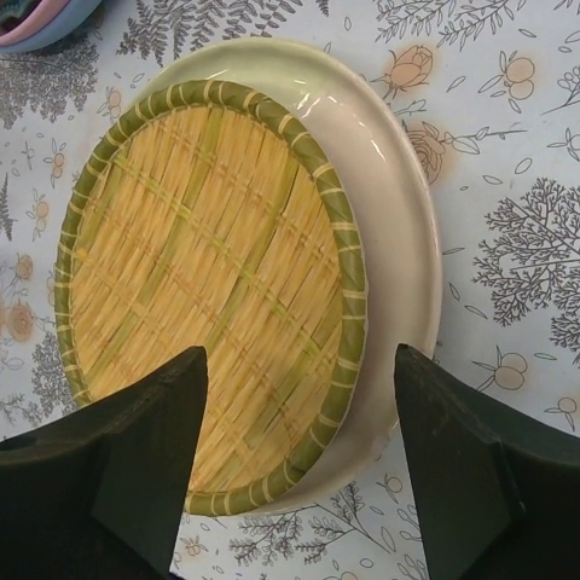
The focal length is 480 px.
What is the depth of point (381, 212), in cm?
17.5
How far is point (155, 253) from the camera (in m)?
0.223
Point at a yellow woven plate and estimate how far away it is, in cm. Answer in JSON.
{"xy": [209, 235], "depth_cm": 20.4}
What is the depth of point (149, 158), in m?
0.215
